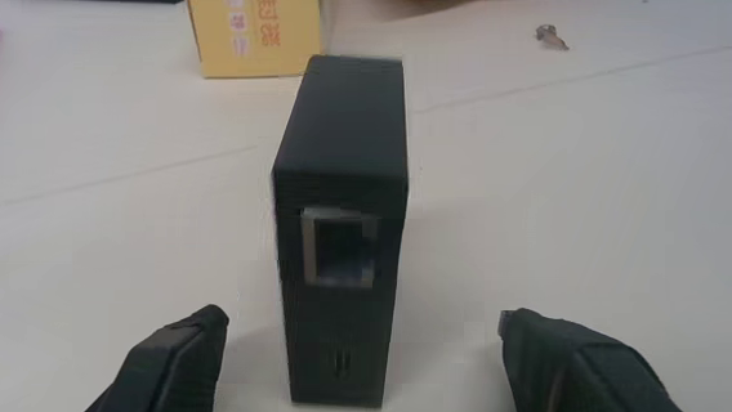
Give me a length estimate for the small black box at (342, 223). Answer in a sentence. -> I'd put the small black box at (342, 223) at 7.0 cm.
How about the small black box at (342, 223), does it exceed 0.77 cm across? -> Yes
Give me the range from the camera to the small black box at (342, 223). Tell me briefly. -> Approximately 7.3 cm.
